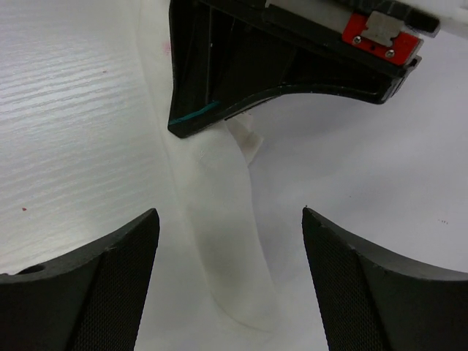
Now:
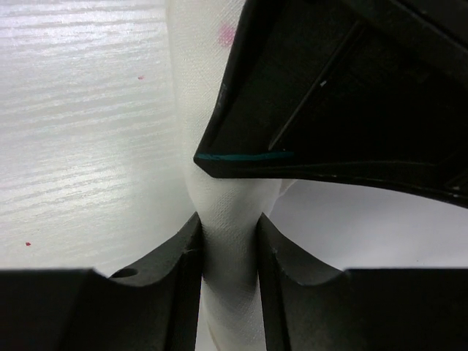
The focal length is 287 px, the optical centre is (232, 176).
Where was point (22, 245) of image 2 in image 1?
[18, 210]
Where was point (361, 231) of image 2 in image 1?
[298, 175]
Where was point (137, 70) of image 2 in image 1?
[101, 66]
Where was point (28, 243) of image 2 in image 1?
[24, 209]
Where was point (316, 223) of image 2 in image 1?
[260, 171]
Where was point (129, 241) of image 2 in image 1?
[109, 199]
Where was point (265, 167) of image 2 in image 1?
moved
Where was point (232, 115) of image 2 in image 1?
moved
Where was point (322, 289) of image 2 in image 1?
on the gripper
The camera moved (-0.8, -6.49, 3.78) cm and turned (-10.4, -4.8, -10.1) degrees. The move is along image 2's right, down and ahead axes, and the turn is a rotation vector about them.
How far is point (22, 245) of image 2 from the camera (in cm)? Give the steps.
In image 1: (18, 210)
Lens distortion: small
Without the rotation = (18, 210) rotated by (10.4, 4.8, 10.1) degrees = (54, 123)
Disparity in y = 123 - 245 = -122 px
Pixels from centre = 123 - 176 = -53 px
Depth = (focal length * move down - pixels from centre * move ahead) / disparity = (287 * (-6.49) - (-53) * 3.78) / (-122) = (-1862.63 - (-200.34)) / (-122) = -1662.29 / (-122) = 13.6 cm
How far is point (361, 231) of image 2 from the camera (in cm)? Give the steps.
In image 1: (298, 175)
Lens distortion: small
Without the rotation = (298, 175) rotated by (10.4, 4.8, 10.1) degrees = (329, 136)
Disparity in y = 136 - 231 = -95 px
Pixels from centre = 136 - 176 = -40 px
Depth = (focal length * move down - pixels from centre * move ahead) / disparity = (287 * (-6.49) - (-40) * 3.78) / (-95) = (-1862.63 - (-151.2)) / (-95) = -1711.43 / (-95) = 18.0 cm
